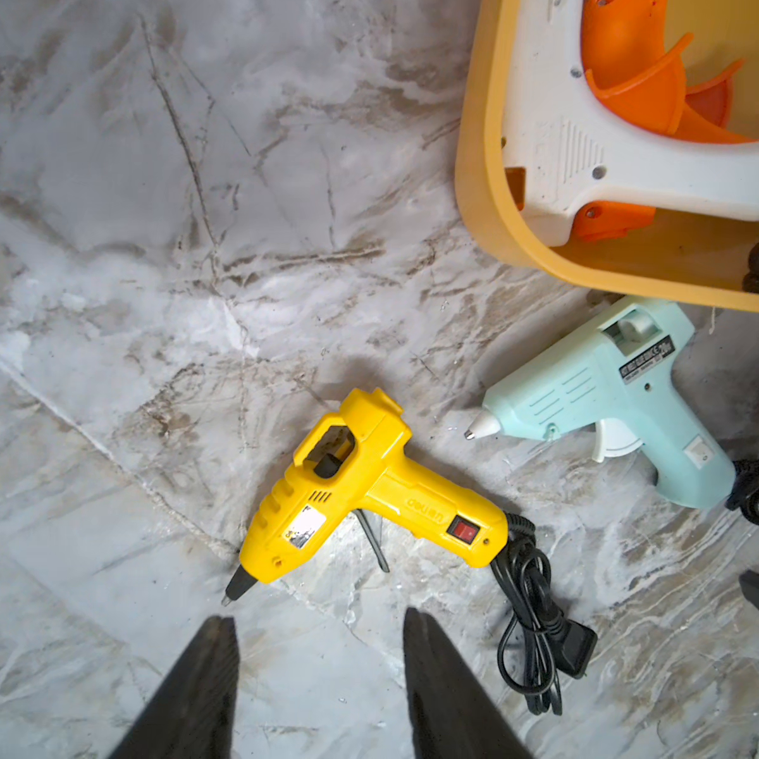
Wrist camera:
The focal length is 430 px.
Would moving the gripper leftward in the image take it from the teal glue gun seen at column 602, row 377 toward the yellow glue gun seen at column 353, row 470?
yes
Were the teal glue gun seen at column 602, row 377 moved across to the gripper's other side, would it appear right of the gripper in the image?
no
